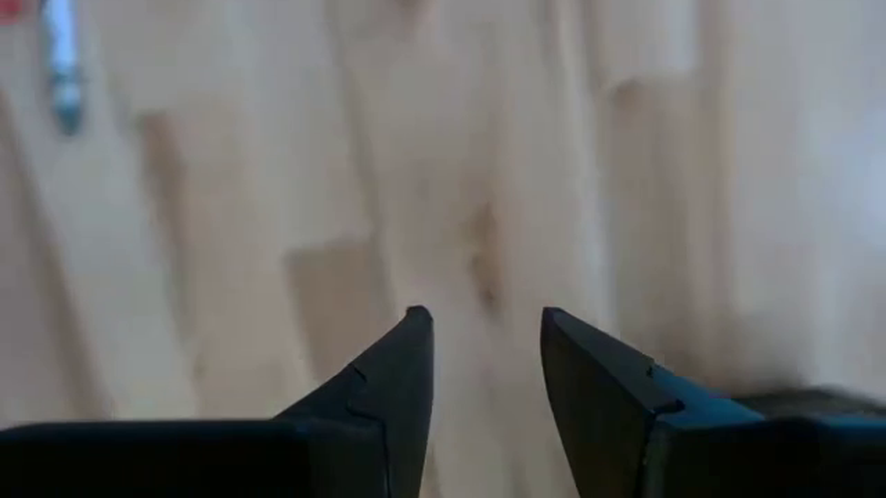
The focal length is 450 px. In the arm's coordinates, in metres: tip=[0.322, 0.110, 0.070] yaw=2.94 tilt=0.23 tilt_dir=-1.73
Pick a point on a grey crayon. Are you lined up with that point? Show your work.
Grey crayon: at (72, 101)
Where the gripper would land: (479, 268)
Offset right in the picture: about -0.152 m
Offset up in the picture: about 0.066 m
Picture right, in the arm's axes = (cos(yaw), sin(yaw)) = (cos(2.94), sin(2.94)) = (-0.980, 0.200)
Picture up, in the arm's axes = (-sin(yaw), cos(yaw)) = (-0.200, -0.980)
Move = offset right * picture right + offset up * picture up = -0.152 * (-0.980, 0.200) + 0.066 * (-0.200, -0.980) = (0.136, -0.095) m
New position = tip + move = (0.322, 0.110) + (0.136, -0.095) = (0.458, 0.015) m
Distance to move = sqrt(0.136^2 + (-0.095)^2) = 0.166 m
Lined up (within 0.02 m)? 0.166 >= 0.02, so no
